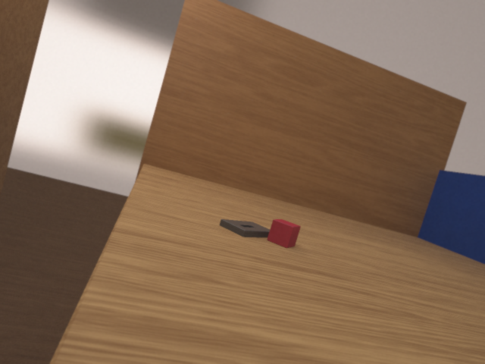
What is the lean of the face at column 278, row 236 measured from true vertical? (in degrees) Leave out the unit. 0
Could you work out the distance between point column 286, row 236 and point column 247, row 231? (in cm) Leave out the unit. 5.1
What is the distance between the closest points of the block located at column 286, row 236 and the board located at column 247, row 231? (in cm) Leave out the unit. 0.4
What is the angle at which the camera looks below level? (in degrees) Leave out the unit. 4
